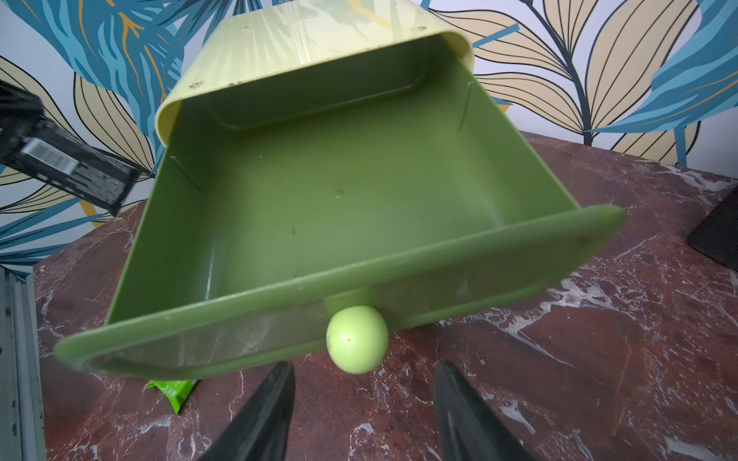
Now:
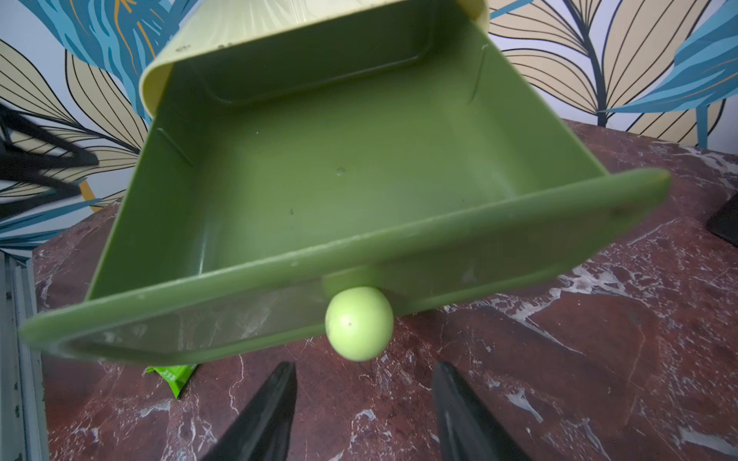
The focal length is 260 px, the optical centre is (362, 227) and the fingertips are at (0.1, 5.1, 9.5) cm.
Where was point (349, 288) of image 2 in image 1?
[348, 307]
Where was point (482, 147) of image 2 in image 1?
[468, 173]
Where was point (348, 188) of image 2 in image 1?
[346, 211]
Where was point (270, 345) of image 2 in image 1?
[270, 360]
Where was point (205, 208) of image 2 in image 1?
[213, 229]
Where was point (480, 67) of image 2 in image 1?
[466, 100]
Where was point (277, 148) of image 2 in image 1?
[280, 172]
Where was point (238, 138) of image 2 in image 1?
[242, 162]
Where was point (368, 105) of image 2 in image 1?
[365, 132]
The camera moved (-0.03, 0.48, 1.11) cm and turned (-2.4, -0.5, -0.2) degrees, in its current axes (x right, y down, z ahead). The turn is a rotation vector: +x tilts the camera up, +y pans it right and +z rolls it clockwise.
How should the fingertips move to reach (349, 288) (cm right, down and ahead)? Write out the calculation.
In image 1: (348, 307)
Lens distortion: small
With the camera's turn undone = (348, 307) rotated by (2.4, 0.5, 0.2) degrees = (350, 295)
Disparity in y = 295 - 288 = 7 px, too small to triangulate
Depth: about 8.6 cm
Right of the camera = (x - centre x) * depth / focal length = (349 - 362) * 8.6 / 260 = -0.4 cm
Down from the camera = (y - centre y) * depth / focal length = (288 - 227) * 8.6 / 260 = 2.0 cm
From the fingertips = (right, down, depth) - fingertips = (-0.4, 2.0, 8.6) - (0.1, 5.1, 9.5) = (-0.5, -3.1, -0.9) cm
Between the fingers? no
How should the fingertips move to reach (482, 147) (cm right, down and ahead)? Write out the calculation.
In image 1: (468, 173)
Lens distortion: small, but non-square pixels can throw off triangulation
Depth: about 14.7 cm
Right of the camera: about 6.8 cm
Down from the camera: about -4.2 cm
From the fingertips = (right, down, depth) - fingertips = (6.8, -4.2, 14.7) - (0.1, 5.1, 9.5) = (6.7, -9.3, 5.2) cm
Between the fingers? no
